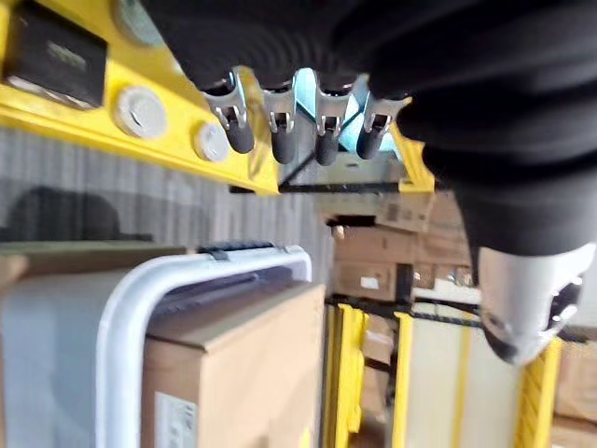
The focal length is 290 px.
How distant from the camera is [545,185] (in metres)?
0.05

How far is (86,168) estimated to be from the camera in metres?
0.58

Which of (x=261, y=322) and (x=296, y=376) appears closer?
(x=261, y=322)

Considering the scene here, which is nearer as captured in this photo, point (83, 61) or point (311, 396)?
point (83, 61)

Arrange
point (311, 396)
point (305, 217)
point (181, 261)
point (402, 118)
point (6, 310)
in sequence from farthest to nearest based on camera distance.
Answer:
1. point (305, 217)
2. point (311, 396)
3. point (6, 310)
4. point (181, 261)
5. point (402, 118)

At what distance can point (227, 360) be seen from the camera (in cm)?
28.9

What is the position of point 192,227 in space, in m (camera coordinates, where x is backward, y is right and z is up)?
(-0.846, -0.326, 0.037)

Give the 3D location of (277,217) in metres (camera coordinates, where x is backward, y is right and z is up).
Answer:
(-1.255, -0.118, 0.100)

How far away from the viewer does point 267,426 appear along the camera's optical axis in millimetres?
374

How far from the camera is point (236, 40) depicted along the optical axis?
0.07m

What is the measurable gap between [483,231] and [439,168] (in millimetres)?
16

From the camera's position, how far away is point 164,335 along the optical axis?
27.3 centimetres

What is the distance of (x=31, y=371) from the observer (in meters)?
0.35

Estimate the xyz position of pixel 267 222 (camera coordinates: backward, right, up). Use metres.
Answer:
(-1.189, -0.154, 0.072)

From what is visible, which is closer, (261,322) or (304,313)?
(261,322)

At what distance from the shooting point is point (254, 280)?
0.52m

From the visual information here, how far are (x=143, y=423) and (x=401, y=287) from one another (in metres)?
1.67

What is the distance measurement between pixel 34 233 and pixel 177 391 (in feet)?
1.54

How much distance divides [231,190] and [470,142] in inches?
38.50

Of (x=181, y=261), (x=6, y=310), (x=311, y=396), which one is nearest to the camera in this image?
(x=181, y=261)

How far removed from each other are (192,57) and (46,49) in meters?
0.38

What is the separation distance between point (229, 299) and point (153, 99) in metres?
0.33

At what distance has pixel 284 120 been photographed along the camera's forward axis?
5.92 inches
